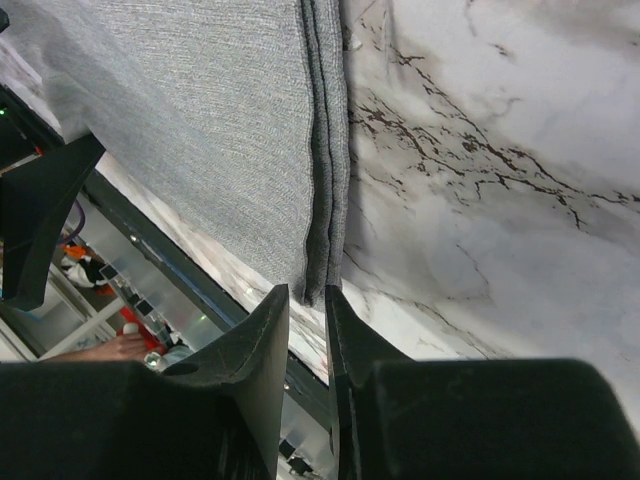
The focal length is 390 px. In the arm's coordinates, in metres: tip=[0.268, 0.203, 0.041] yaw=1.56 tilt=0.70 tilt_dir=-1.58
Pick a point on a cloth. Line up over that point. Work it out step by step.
Cloth: pixel (216, 97)
Spot straight below the gripper: (333, 267)
Gap right in the picture ≈ -0.056 m
Gap up in the picture ≈ 0.052 m
Picture right, in the arm's axes = (cos(yaw), sin(yaw)) = (cos(1.56), sin(1.56)) = (0.011, 1.000)
Picture up, in the arm's axes = (-sin(yaw), cos(yaw)) = (-1.000, 0.011)
Move = gap right * picture right + gap up * picture up = -0.056 * (0.011, 1.000) + 0.052 * (-1.000, 0.011) = (-0.053, -0.055) m
Target = tip + move = (0.268, 0.203) + (-0.053, -0.055) = (0.215, 0.148) m
Distance to move = sqrt((-0.053)^2 + (-0.055)^2) = 0.076 m
Lined up before moving (within 0.02 m)? 0.076 >= 0.02, so no
